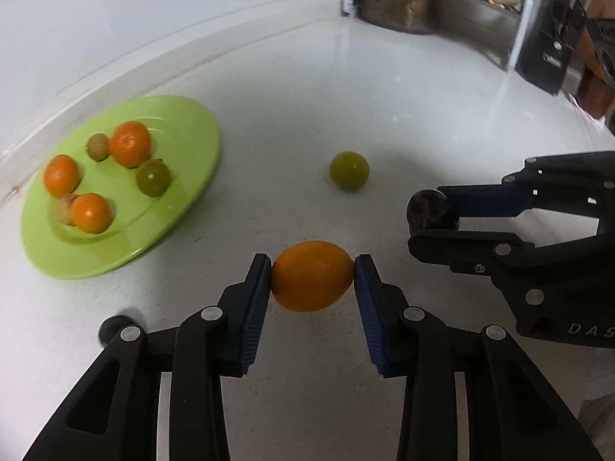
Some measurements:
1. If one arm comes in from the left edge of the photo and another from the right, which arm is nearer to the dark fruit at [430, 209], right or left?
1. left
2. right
2. right
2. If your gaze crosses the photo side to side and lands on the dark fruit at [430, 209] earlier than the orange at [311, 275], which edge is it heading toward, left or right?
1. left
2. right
1. left
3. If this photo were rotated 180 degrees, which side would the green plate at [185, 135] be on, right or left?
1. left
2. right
2. right
